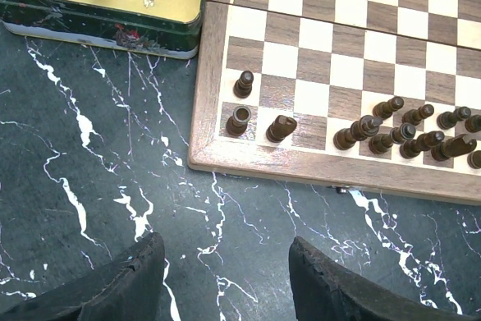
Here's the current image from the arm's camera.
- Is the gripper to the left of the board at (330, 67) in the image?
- Yes.
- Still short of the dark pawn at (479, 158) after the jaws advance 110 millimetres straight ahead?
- Yes.
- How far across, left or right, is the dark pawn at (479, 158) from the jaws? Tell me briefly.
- For the dark pawn at (479, 158): 224 millimetres to the right.
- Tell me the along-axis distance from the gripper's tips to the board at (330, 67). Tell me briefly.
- I'd say 207 millimetres.
